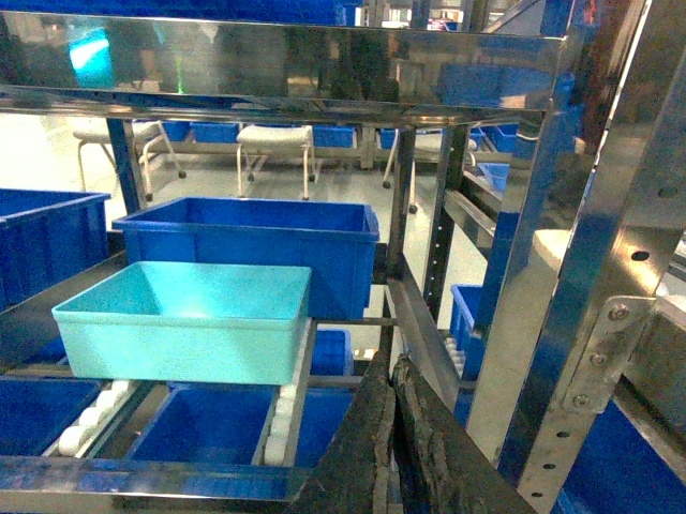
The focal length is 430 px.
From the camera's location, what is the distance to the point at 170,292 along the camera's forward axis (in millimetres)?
800

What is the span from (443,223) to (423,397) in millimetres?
1010

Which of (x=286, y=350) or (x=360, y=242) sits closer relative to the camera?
(x=286, y=350)

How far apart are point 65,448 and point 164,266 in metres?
0.372

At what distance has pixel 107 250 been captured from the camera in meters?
1.163

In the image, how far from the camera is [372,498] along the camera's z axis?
6.1 centimetres

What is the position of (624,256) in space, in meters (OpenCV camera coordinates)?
(0.196, -0.006, 0.308)

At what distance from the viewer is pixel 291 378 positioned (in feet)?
1.975

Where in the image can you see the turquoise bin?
[182,320]

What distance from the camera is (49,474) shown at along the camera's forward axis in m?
0.431

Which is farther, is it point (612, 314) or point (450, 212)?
point (450, 212)

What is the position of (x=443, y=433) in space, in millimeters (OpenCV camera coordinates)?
(16, 29, 73)

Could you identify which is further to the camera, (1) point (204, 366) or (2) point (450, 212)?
(2) point (450, 212)

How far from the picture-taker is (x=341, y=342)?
48.67 inches

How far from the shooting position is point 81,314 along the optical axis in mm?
558

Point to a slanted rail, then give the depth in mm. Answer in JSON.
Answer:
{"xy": [419, 320], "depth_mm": 760}

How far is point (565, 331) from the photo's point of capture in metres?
0.353

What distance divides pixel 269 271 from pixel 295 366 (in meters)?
0.207

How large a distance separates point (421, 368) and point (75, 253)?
86.3 cm
